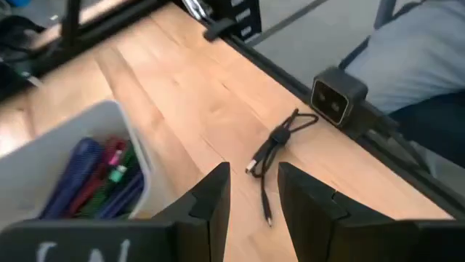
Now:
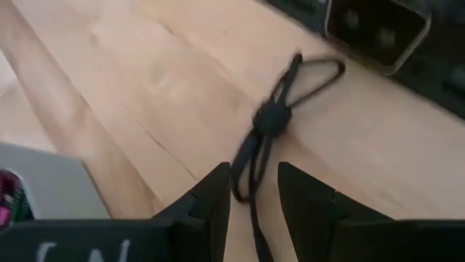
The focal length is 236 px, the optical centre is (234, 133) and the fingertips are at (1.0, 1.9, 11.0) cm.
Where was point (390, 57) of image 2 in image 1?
[337, 116]
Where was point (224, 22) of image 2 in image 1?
[258, 89]
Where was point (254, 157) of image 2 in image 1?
[267, 155]
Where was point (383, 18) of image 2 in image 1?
[334, 98]
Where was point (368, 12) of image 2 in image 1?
[327, 95]
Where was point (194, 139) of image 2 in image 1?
[231, 144]
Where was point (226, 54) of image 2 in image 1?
[257, 105]
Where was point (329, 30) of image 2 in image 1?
[312, 102]
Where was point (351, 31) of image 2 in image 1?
[321, 102]
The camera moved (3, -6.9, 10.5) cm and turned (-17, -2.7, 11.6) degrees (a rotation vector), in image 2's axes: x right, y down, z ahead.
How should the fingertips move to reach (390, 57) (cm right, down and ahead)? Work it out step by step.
Match in image 1: (337, 116)
Lens distortion: small
Corrected for the turn = (337, 116) rotated by (17, 2.7, -11.6) degrees = (346, 16)
Parallax in x = 346 − 390 = -44 px
Pixels from centre = 346 − 234 = 112 px
Depth = (focal length × move right − pixels from centre × move ahead) ÷ parallax = (236 × 3 − 112 × 10.5) ÷ (-44) = (708 − 1176) ÷ (-44) = -468 ÷ (-44) = 10.6 cm
Right of the camera = (x − centre x) × depth ÷ focal length = (390 − 234) × 10.6 ÷ 236 = 7.0 cm
Down from the camera = (y − centre y) × depth ÷ focal length = (57 − 133) × 10.6 ÷ 236 = -3.4 cm
From the fingertips = (right, down, depth) − fingertips = (7.0, -3.4, 10.6) − (1.0, 1.9, 11.0) = (6.0, -5.3, -0.4) cm
Would the fingertips close on that exact spot? no
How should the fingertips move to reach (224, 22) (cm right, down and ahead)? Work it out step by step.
Match in image 1: (258, 89)
Lens distortion: small
Corrected for the turn = (258, 89) rotated by (17, 2.7, -11.6) degrees = (255, 4)
Parallax in x = 255 − 224 = 31 px
Pixels from centre = 255 − 234 = 21 px
Depth = (focal length × move right − pixels from centre × move ahead) ÷ parallax = (236 × 3 − 21 × 10.5) ÷ 31 = (708 − 220.5) ÷ 31 = 487.5 ÷ 31 = 15.7 cm
Right of the camera = (x − centre x) × depth ÷ focal length = (224 − 234) × 15.7 ÷ 236 = -0.7 cm
Down from the camera = (y − centre y) × depth ÷ focal length = (22 − 133) × 15.7 ÷ 236 = -7.4 cm
From the fingertips = (right, down, depth) − fingertips = (-0.7, -7.4, 15.7) − (1.0, 1.9, 11.0) = (-1.7, -9.3, 4.7) cm
Would the fingertips close on that exact spot? no
